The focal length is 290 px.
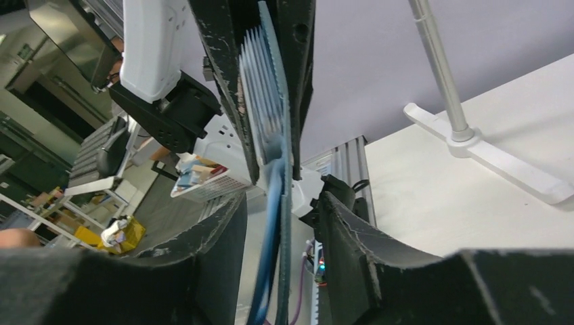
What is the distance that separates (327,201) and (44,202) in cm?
523.2

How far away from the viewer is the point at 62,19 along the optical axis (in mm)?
550

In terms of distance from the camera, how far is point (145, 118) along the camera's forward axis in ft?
1.290

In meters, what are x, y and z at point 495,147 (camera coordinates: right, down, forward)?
(0.340, -0.026, 0.470)

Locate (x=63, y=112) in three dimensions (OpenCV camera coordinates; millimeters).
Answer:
(-3356, -767, 4376)

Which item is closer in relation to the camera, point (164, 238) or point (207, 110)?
point (207, 110)

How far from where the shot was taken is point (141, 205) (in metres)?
4.226

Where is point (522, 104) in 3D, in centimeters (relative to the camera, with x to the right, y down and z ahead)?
(42.6, -10.6, 52.0)

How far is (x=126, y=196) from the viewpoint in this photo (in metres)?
4.391

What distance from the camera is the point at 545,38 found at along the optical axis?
55.4cm

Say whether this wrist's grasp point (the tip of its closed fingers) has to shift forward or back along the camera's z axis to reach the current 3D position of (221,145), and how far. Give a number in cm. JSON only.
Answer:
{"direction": "forward", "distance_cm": 26.4}

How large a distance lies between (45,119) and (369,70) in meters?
5.265

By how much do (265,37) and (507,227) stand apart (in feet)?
1.419

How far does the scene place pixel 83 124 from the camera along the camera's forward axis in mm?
4506

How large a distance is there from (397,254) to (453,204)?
46.7 centimetres

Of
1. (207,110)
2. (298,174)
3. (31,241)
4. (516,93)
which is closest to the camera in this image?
(298,174)

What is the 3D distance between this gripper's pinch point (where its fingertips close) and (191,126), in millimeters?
290

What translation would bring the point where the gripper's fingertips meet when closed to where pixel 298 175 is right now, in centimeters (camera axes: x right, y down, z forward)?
(0.9, -1.0, 2.3)

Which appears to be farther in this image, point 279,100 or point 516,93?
point 516,93

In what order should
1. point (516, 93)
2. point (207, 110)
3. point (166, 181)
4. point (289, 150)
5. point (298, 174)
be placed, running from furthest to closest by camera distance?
point (166, 181) > point (516, 93) > point (207, 110) > point (298, 174) > point (289, 150)

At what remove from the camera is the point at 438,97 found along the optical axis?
2.154 ft

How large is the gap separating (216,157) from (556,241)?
450 millimetres

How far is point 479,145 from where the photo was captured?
49.1cm

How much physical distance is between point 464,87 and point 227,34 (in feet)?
2.119

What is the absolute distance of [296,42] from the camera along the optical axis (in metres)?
0.154

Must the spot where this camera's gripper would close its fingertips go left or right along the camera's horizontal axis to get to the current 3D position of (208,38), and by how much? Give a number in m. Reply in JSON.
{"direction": "left", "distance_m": 0.038}

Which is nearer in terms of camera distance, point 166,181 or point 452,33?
point 452,33
